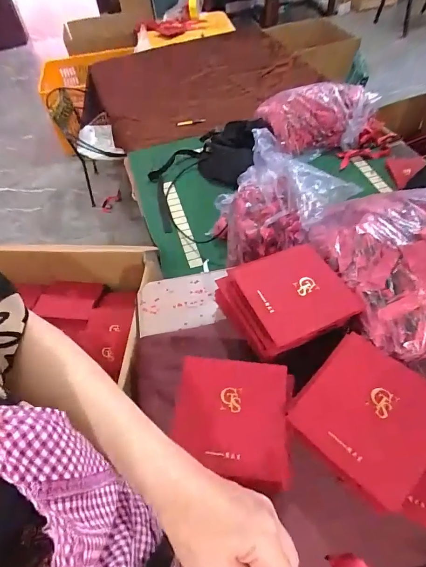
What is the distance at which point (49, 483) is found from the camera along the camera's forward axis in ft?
0.66

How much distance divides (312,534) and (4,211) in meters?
2.18

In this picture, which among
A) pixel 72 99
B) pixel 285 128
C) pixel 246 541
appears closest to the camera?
pixel 246 541

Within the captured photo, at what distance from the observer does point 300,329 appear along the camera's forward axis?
50.2 cm

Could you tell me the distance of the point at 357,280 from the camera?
534mm

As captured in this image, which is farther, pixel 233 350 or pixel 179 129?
pixel 179 129

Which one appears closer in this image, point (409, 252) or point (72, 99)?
point (409, 252)

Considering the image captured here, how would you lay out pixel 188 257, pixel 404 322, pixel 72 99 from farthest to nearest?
pixel 72 99 > pixel 188 257 > pixel 404 322

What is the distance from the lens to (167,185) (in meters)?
1.24

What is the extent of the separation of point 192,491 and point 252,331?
0.970ft

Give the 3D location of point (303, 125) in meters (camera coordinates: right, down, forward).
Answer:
(0.314, -0.546, 1.267)

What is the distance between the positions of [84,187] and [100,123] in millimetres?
414

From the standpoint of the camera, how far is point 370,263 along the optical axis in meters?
0.54

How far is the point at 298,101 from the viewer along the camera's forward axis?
1.23m

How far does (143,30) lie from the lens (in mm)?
2206

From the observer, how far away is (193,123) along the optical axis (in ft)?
4.89

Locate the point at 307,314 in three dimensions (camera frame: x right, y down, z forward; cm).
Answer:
(13.3, 4.4, 51.6)

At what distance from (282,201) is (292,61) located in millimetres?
1328

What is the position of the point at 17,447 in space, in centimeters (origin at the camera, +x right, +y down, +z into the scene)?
(-10.4, 8.7, 19.5)

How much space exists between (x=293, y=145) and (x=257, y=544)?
129.9cm

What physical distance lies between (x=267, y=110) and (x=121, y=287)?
854 mm

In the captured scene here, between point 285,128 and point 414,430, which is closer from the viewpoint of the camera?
point 414,430

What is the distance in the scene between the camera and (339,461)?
411 millimetres
